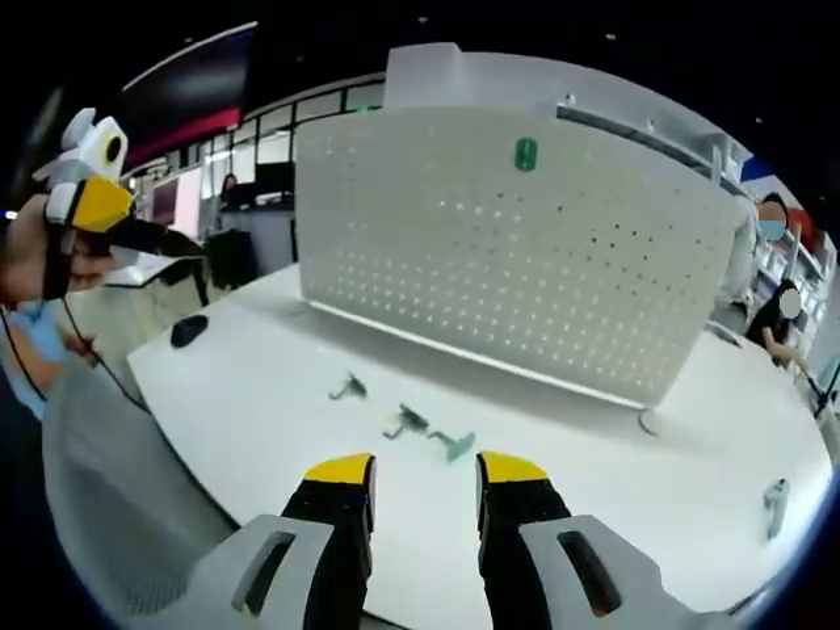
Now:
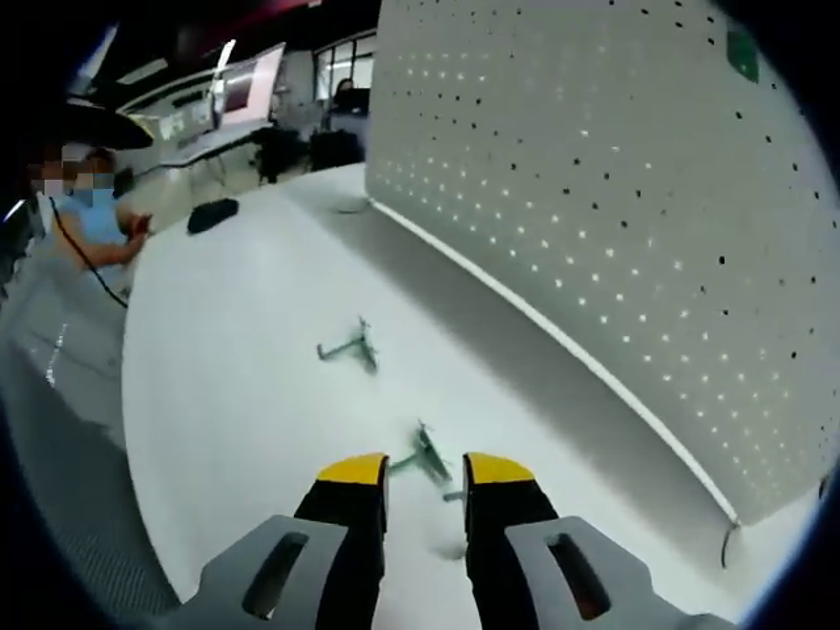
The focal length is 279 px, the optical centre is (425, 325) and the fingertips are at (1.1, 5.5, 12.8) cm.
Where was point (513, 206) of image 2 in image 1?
[420, 282]
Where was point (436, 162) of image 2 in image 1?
[356, 258]
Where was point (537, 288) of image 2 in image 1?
[456, 333]
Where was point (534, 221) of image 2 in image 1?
[441, 285]
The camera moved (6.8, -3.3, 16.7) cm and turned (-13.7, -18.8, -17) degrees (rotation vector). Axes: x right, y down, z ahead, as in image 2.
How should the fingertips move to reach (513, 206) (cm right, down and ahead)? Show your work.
Same point in image 1: (420, 282)
Lens distortion: too large to triangulate
Depth by eye ≈ 22.0 cm
Right of the camera ≈ 7.8 cm
Down from the camera ≈ -10.4 cm
Offset = (right, down, depth) − fingertips = (7.8, -10.4, 22.0) − (1.1, 5.5, 12.8) = (6.7, -15.9, 9.2) cm
If I closed now, would that point be between the fingertips? no
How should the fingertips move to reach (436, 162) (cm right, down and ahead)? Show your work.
Same point in image 1: (356, 258)
Lens distortion: too large to triangulate
Depth by eye ≈ 26.1 cm
Right of the camera ≈ 1.2 cm
Down from the camera ≈ -17.5 cm
Offset = (right, down, depth) − fingertips = (1.2, -17.5, 26.1) − (1.1, 5.5, 12.8) = (0.1, -23.0, 13.3) cm
If I closed now, would that point be between the fingertips? no
